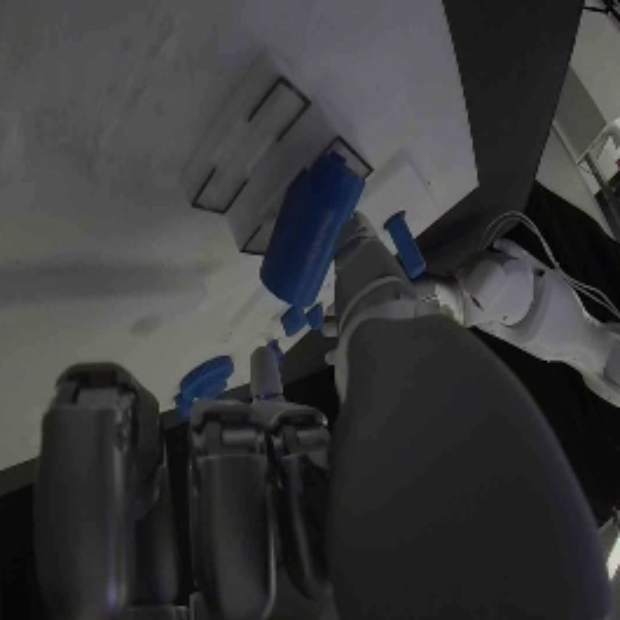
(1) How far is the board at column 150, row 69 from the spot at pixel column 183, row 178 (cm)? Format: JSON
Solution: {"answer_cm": 4.5}
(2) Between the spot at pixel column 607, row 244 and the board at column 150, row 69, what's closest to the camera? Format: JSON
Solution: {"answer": "board at column 150, row 69"}
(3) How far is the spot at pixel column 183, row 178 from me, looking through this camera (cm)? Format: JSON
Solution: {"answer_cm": 12.5}
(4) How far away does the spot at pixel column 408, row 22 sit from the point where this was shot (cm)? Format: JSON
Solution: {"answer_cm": 11.3}
